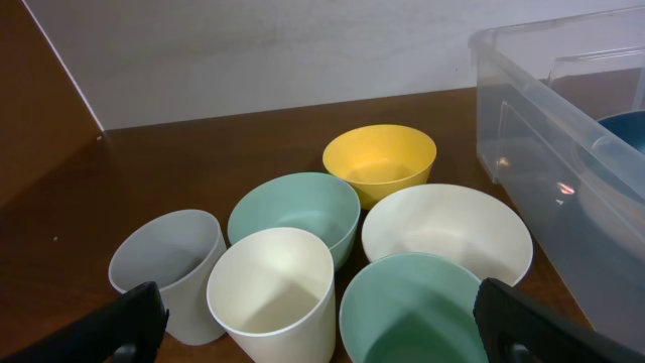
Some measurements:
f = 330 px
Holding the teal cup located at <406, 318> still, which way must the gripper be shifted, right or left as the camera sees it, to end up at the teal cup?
right
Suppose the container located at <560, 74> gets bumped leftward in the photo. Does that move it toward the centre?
yes
